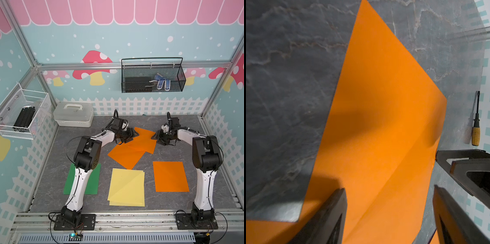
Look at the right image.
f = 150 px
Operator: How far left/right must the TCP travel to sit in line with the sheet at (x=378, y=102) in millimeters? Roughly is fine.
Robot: 6 millimetres to the left
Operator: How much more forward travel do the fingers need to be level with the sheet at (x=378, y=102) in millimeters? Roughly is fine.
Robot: 45 millimetres
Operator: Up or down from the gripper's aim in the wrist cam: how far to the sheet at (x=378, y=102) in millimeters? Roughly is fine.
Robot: 45 millimetres up
